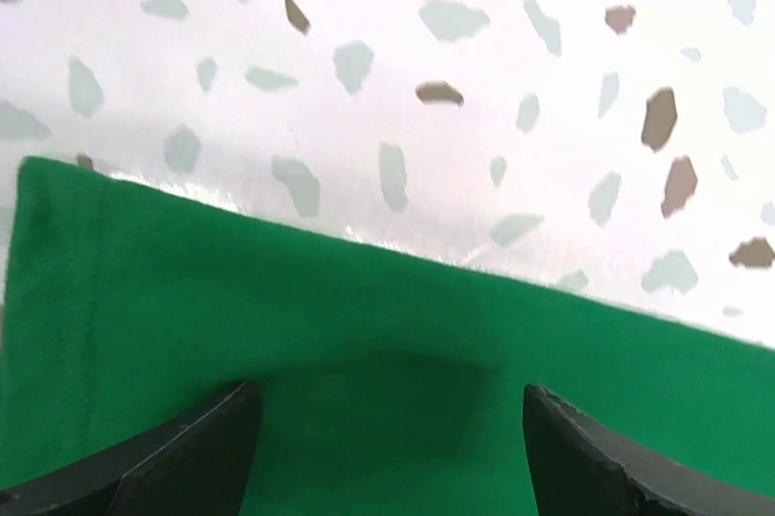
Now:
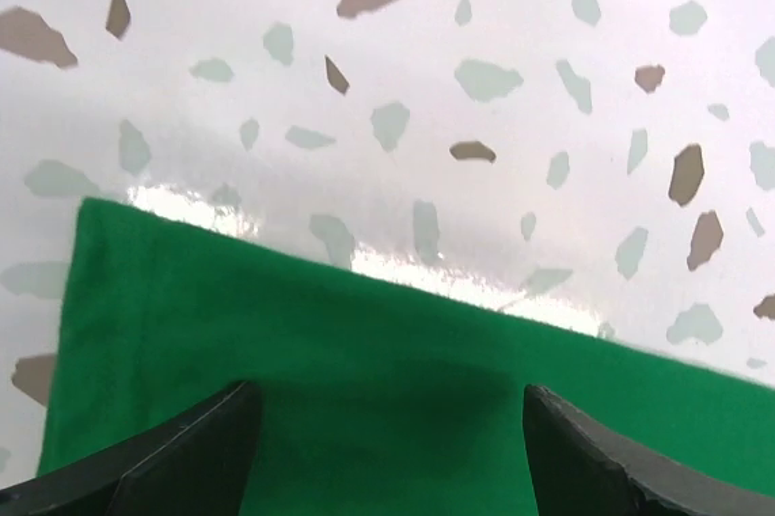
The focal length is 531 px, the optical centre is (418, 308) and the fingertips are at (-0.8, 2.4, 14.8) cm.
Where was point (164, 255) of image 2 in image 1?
[113, 216]
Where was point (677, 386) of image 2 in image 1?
[655, 343]
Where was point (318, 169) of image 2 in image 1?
[280, 111]
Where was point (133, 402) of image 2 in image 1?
[85, 369]
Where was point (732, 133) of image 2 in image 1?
[705, 76]
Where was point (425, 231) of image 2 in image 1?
[392, 175]
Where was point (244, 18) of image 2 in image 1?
out of view
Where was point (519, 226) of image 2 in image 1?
[488, 171]
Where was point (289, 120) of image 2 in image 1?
[248, 59]
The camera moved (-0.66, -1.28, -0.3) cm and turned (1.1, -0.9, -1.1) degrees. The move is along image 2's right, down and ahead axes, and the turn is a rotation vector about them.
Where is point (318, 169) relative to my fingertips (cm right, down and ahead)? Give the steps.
In image 1: (280, 111)
Lens distortion: small
With the camera's turn undone = (280, 111) rotated by (-1.1, 0.9, 1.1) degrees = (293, 121)
Disparity in y = 121 - 169 = -48 px
Pixels from centre = 121 - 308 = -187 px
Depth = (focal length * move down - pixels from centre * move ahead) / disparity = (531 * (-1.28) - (-187) * (-0.3)) / (-48) = (-679.68 - 56.1) / (-48) = -735.78 / (-48) = 15.3 cm
Right of the camera = (x - centre x) * depth / focal length = (318 - 418) * 15.3 / 531 = -2.9 cm
Down from the camera = (y - centre y) * depth / focal length = (169 - 308) * 15.3 / 531 = -4.0 cm
From the fingertips = (right, down, depth) - fingertips = (-2.9, -4.0, 15.3) - (-0.8, 2.4, 14.8) = (-2.1, -6.4, 0.5) cm
If I closed now, would that point be between the fingertips? no
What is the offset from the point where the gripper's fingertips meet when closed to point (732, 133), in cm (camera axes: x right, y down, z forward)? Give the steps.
In image 1: (705, 76)
Lens distortion: small
With the camera's turn undone = (705, 76) rotated by (-1.1, 0.9, 1.1) degrees = (718, 92)
Disparity in y = 92 - 133 = -41 px
Pixels from centre = 92 - 308 = -216 px
Depth = (focal length * move down - pixels from centre * move ahead) / disparity = (531 * (-1.28) - (-216) * (-0.3)) / (-41) = (-679.68 - 64.8) / (-41) = -744.48 / (-41) = 18.2 cm
Right of the camera: about 10.9 cm
Down from the camera: about -6.1 cm
From the fingertips = (right, down, depth) - fingertips = (10.9, -6.1, 18.2) - (-0.8, 2.4, 14.8) = (11.7, -8.5, 3.4) cm
If I closed now, would that point be between the fingertips? no
